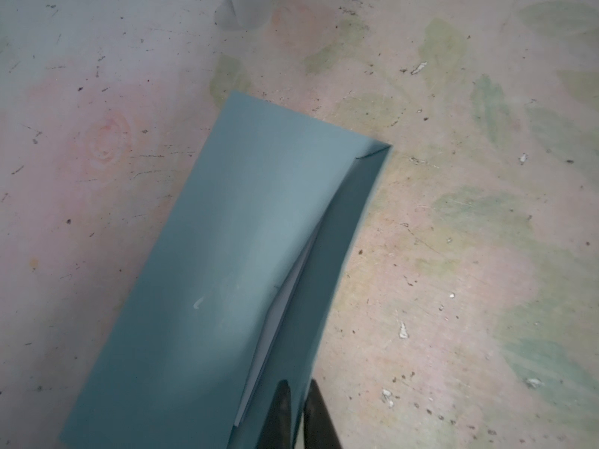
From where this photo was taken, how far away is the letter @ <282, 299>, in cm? 13.8
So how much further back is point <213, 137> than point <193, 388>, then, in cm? 3.6
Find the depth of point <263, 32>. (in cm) 18.5
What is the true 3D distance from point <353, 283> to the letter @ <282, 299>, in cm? 4.0
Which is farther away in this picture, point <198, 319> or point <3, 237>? point <3, 237>
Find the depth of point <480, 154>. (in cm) 15.0
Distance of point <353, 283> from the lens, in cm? 13.8
